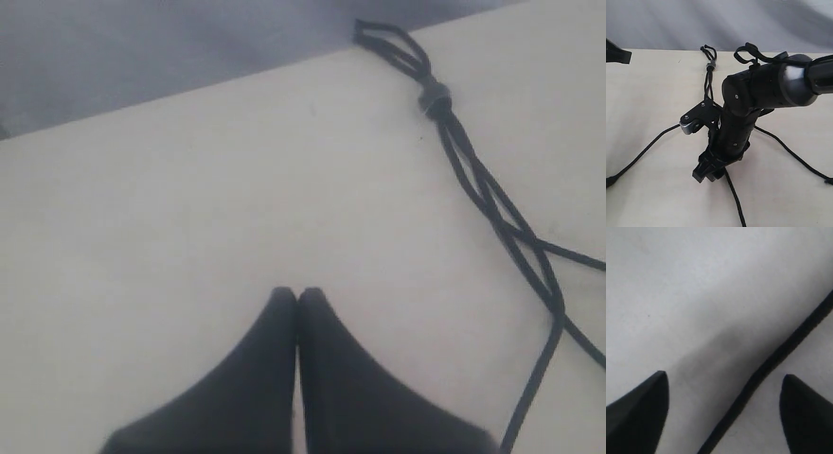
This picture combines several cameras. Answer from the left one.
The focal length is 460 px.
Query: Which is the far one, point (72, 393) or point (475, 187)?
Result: point (475, 187)
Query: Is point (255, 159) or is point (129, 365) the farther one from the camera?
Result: point (255, 159)
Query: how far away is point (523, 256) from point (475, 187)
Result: 74 mm
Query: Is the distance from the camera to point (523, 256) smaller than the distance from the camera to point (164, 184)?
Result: yes
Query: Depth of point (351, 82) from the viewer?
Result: 493 mm
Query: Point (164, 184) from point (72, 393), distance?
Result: 190 mm
